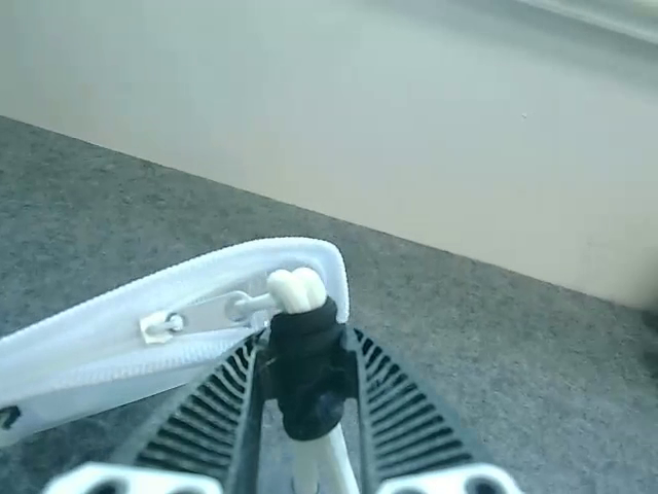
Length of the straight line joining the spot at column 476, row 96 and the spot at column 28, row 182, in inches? 17.4 inches
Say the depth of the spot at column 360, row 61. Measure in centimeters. 44.6 centimeters
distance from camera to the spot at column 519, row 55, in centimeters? 42.1 centimeters
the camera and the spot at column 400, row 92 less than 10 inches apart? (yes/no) No
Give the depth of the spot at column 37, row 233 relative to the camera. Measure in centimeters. 39.8 centimeters
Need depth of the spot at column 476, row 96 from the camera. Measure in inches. 17.6 inches
